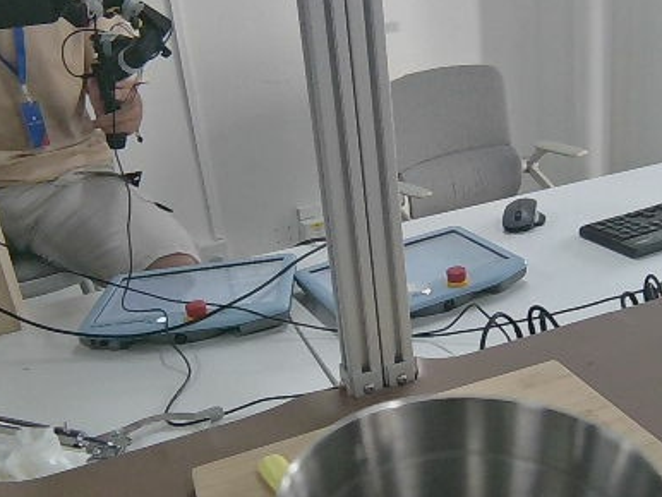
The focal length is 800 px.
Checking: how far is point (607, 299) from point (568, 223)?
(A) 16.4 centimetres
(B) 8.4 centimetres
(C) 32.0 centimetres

(C)

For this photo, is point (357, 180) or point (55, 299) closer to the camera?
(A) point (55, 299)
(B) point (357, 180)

(B)

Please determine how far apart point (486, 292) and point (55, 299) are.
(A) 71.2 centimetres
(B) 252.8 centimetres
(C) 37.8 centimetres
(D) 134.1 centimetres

(A)

